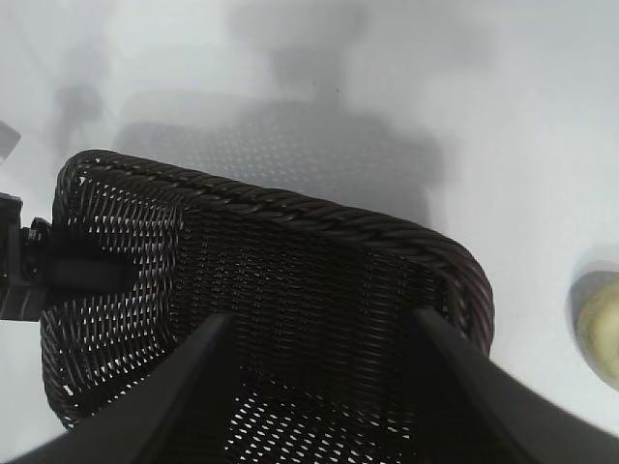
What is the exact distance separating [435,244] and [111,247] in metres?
0.246

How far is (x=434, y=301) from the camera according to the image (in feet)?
1.032

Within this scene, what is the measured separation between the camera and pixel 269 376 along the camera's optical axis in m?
0.362

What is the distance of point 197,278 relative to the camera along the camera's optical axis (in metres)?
0.392

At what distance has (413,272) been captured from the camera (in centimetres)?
32.2

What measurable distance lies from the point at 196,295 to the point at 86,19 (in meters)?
0.275

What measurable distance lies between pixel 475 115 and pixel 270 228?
16.1cm

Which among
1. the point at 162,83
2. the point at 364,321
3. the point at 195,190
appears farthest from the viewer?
the point at 162,83

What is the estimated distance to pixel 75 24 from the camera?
46.0cm

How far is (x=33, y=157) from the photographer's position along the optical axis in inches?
18.69

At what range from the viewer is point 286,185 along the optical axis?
365 millimetres

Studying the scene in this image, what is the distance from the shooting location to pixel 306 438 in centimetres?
33.0

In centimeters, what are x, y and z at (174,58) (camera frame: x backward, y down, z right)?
(-41.2, -13.5, -11.4)

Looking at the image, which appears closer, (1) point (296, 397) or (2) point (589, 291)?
(2) point (589, 291)

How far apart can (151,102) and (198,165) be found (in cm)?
7.5

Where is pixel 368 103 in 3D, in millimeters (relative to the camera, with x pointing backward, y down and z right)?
(-342, -81, 38)

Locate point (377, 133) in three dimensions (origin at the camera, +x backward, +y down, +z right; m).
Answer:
(-0.339, -0.060, 0.044)

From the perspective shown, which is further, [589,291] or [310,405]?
[310,405]

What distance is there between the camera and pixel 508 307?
0.988 ft

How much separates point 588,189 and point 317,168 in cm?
17.0

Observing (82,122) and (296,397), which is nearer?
(296,397)

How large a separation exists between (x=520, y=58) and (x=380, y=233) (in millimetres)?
159

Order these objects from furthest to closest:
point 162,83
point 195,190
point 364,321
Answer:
point 162,83, point 364,321, point 195,190
